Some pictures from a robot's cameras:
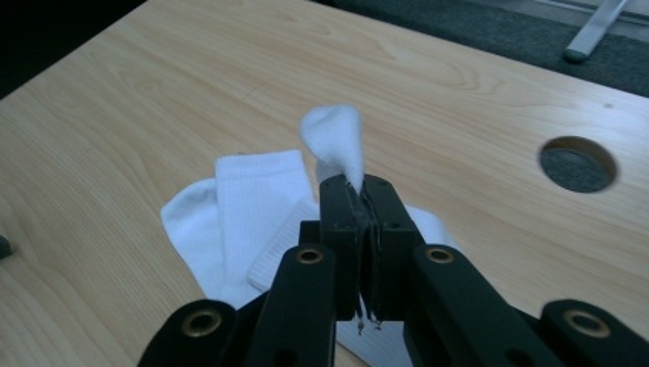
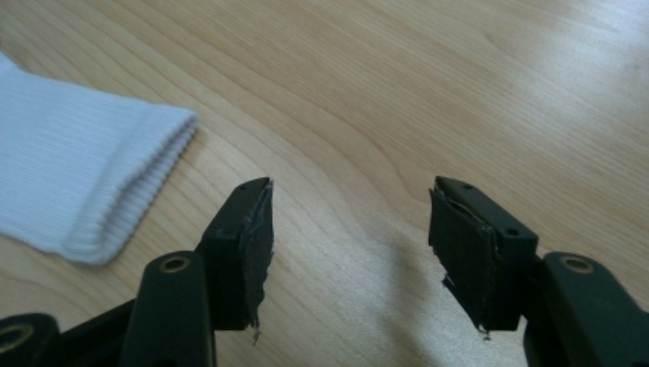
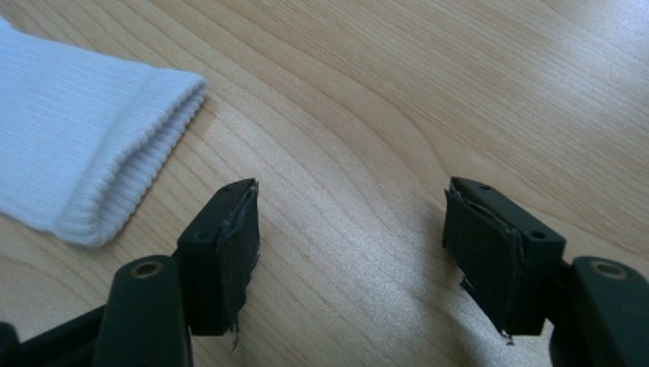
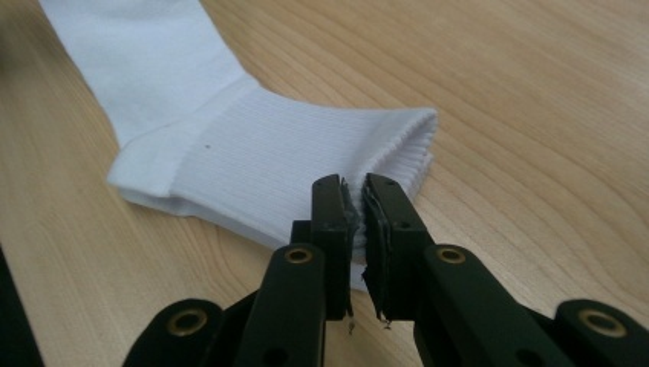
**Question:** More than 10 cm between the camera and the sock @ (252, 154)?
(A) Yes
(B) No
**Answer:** A

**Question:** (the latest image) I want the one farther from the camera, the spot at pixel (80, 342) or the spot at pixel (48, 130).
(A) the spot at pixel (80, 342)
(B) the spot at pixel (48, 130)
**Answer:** B

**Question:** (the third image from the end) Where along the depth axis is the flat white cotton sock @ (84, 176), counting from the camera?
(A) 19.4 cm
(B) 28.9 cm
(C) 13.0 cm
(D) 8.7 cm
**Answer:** C

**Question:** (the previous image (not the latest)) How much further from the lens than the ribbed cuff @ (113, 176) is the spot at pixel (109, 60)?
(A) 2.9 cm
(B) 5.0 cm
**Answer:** A

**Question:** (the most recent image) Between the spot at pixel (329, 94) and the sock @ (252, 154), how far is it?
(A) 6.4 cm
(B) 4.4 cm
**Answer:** A

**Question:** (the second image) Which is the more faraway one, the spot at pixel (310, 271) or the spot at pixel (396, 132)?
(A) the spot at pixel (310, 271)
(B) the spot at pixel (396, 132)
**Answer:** B

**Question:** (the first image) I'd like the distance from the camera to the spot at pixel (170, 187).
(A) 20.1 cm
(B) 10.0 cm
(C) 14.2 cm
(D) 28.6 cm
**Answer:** D

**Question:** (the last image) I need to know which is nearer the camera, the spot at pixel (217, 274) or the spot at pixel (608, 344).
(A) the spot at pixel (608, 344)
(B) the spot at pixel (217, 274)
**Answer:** A

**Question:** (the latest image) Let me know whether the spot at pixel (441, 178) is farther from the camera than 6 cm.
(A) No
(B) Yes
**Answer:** B

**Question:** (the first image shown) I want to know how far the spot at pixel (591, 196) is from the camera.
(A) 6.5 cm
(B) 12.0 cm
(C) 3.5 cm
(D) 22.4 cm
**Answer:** D

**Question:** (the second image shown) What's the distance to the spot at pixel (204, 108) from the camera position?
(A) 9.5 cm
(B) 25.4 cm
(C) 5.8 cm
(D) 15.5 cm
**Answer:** D

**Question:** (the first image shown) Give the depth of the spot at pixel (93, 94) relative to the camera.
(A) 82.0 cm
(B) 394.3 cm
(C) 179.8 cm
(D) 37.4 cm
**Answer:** D

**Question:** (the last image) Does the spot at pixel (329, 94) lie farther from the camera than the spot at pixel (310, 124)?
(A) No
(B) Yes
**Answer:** B

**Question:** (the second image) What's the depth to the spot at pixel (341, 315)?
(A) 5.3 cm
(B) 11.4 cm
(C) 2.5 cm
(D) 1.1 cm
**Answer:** B

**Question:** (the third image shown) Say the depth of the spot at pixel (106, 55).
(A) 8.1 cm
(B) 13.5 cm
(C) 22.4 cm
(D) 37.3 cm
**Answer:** B

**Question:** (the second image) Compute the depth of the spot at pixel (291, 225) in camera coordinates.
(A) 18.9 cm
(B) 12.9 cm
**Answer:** B

